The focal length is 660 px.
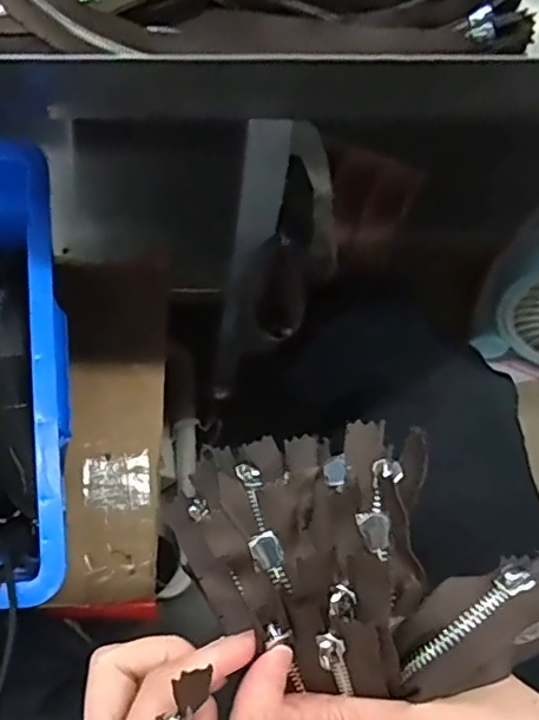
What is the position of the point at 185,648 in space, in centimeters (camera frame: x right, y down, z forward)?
(-3.2, 11.0, 23.8)

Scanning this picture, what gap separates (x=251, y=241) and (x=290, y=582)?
0.43 m

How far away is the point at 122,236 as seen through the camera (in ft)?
3.01

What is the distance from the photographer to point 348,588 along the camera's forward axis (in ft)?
0.76

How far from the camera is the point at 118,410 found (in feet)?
2.28

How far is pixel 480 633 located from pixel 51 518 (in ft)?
1.04

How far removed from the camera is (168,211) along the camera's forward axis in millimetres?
928

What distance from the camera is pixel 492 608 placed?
0.24m

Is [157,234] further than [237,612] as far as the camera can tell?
Yes

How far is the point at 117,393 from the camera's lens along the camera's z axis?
0.69 metres

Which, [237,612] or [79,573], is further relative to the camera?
[79,573]

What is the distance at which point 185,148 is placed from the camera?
88.7 cm

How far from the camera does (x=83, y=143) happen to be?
34.06 inches

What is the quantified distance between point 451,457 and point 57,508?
27.4 centimetres

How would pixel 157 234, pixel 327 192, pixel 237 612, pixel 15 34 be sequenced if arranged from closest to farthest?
1. pixel 237 612
2. pixel 15 34
3. pixel 327 192
4. pixel 157 234

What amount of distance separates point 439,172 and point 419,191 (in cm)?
2.9

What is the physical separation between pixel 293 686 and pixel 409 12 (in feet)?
1.25

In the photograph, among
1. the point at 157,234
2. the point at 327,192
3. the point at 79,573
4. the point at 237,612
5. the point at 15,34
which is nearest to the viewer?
the point at 237,612

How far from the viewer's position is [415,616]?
24.3 cm

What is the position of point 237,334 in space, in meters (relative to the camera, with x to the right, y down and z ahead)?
(-0.041, -0.026, 0.811)

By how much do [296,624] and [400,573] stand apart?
43mm

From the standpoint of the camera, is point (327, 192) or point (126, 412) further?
point (327, 192)

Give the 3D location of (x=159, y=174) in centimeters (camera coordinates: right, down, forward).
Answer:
(-14.7, -23.5, 90.0)
